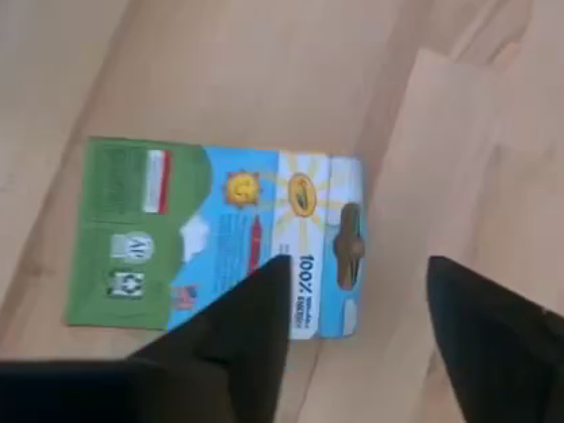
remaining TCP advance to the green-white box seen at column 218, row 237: 5 cm
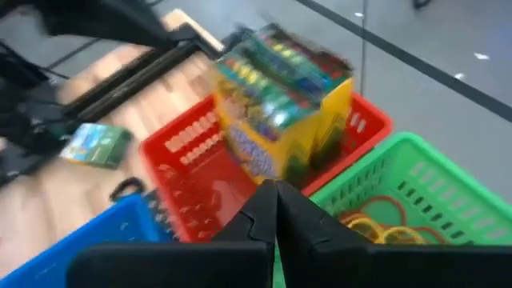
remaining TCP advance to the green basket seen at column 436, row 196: 4 cm
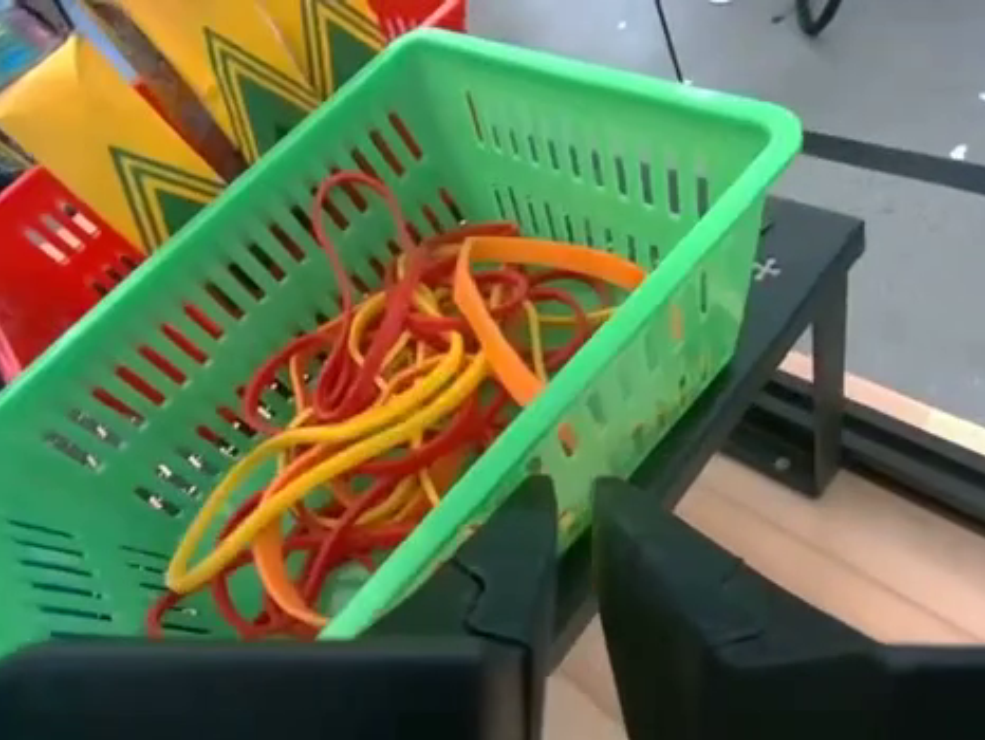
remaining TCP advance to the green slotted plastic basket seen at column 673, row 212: 5 cm
